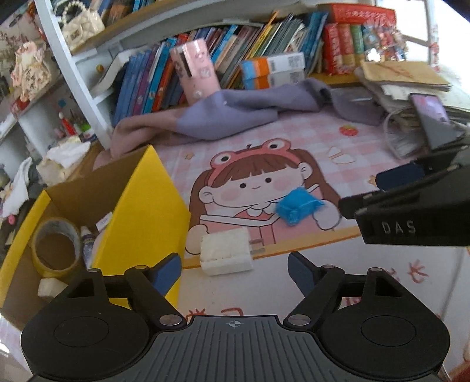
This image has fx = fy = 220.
Input: Someone facing the camera is told to glance toward the yellow tape roll. With 12 o'clock straight ahead, should they glance nearer 9 o'clock or 3 o'clock?
1) 3 o'clock
2) 9 o'clock
Output: 1)
Input: If the yellow tape roll is struck on the side facing away from the white block @ (224, 251), which way does it get knocked from the camera's view, right or left?
1) left
2) right
Output: 2)
Input: Which way should the wrist camera pan, left or right, to bring the yellow cardboard box @ (147, 227) to the middle of the image?
1) left
2) right
Output: 1)
Input: Would turning the camera right reduce the error in centring the small bottle @ (87, 236)?
1) no
2) yes
Output: 1)
Input: A person stands across from the camera looking straight at it. To that person, is the small bottle @ (87, 236) on the left or right side of the white block @ (224, 251)?
1) left
2) right
Output: 2)
